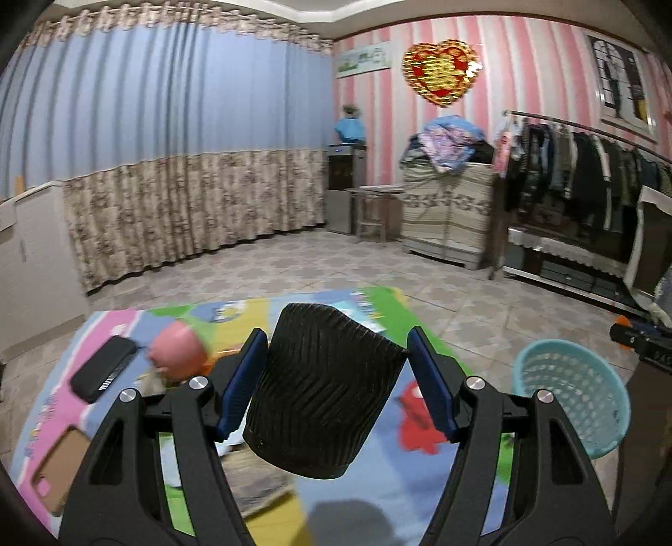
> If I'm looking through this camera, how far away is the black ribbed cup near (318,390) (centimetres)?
8.9 cm, roughly.
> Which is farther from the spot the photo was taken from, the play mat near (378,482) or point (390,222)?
Point (390,222) is deeper.
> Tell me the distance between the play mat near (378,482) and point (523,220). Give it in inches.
~75.8 in
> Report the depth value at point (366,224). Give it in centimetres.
About 268.4 cm from the camera.
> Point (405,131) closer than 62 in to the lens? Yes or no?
No.
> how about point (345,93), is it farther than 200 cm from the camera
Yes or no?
Yes.
